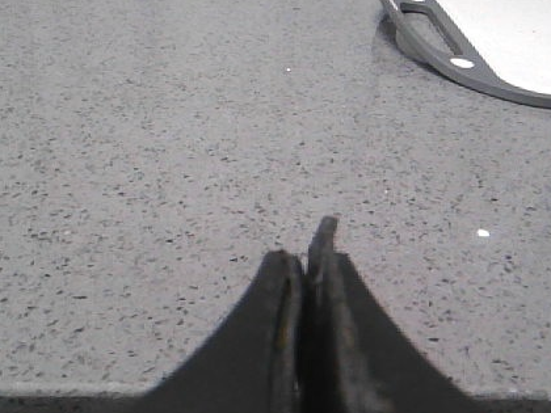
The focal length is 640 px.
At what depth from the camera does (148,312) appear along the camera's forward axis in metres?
0.212

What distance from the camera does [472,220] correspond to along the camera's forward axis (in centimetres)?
26.7

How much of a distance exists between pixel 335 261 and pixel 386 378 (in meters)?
0.040

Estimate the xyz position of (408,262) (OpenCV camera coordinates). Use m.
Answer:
(0.050, 0.021, 0.241)

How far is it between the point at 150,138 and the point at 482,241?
159 mm

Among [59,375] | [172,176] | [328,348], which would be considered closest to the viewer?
[328,348]

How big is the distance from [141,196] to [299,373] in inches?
6.66

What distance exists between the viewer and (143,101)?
341 millimetres

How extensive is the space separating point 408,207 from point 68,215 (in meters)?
0.137

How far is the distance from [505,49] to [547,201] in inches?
7.60

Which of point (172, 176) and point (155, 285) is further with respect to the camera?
point (172, 176)

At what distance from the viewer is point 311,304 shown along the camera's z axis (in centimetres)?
11.9

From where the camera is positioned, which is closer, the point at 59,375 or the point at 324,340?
the point at 324,340

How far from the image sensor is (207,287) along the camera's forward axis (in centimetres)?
22.3

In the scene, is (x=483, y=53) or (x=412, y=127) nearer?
(x=412, y=127)

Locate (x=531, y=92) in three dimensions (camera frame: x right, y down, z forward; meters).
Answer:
(0.153, -0.068, 0.373)

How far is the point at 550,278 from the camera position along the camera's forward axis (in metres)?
0.239

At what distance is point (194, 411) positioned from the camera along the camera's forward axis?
0.069 m

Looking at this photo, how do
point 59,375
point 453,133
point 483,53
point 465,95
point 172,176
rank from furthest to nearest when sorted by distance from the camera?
point 483,53 > point 465,95 > point 453,133 > point 172,176 > point 59,375

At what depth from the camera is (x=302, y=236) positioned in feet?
0.823

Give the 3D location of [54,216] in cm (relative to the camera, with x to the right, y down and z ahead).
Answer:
(-8.3, 0.4, 25.1)

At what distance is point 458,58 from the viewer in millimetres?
414

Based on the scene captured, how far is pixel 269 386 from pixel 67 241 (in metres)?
0.179
